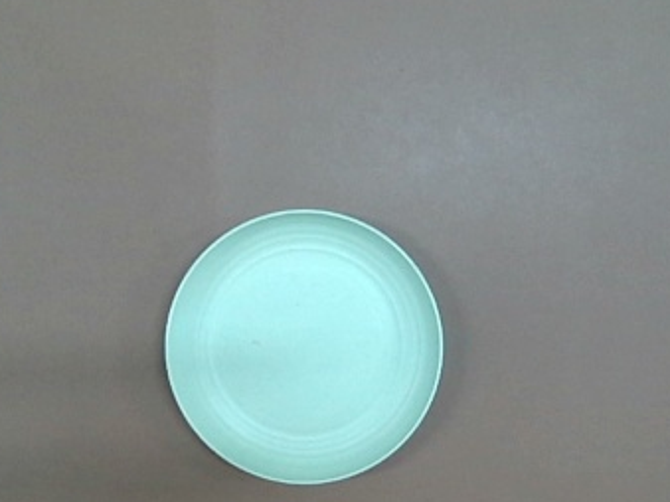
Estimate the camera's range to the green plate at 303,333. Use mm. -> 637 millimeters
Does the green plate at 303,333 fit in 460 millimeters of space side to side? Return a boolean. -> true
